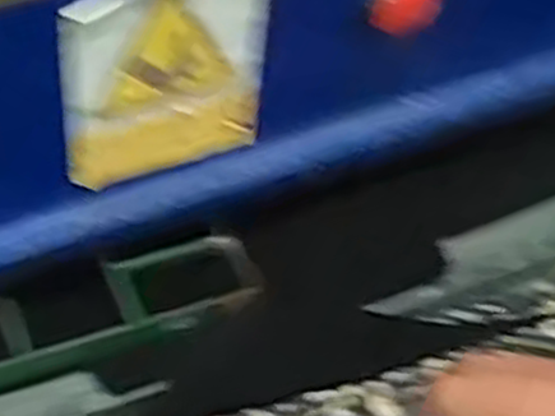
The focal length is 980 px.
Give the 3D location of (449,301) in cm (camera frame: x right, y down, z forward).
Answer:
(12.7, 7.1, 79.8)

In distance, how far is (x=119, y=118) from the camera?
0.655 metres

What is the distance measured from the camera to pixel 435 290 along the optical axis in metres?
0.798

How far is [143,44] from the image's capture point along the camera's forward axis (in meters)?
0.615

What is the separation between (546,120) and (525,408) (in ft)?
1.033

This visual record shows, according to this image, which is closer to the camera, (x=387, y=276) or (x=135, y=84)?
(x=135, y=84)

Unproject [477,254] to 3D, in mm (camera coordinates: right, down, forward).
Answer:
(152, 36, 823)

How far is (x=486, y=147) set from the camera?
0.836 meters

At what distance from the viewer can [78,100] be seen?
2.056 ft

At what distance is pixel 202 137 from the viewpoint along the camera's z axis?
27.71 inches

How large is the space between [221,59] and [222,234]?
153 mm

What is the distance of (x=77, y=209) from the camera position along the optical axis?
68.6 centimetres

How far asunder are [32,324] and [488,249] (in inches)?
14.39

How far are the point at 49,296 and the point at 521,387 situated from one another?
1.055ft

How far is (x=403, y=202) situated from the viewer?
2.646 feet

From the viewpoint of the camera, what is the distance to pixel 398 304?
2.570 ft

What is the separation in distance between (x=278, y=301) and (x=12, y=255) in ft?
0.654

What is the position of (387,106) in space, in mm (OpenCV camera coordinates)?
(81, -78, 784)

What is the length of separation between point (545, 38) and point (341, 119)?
230mm
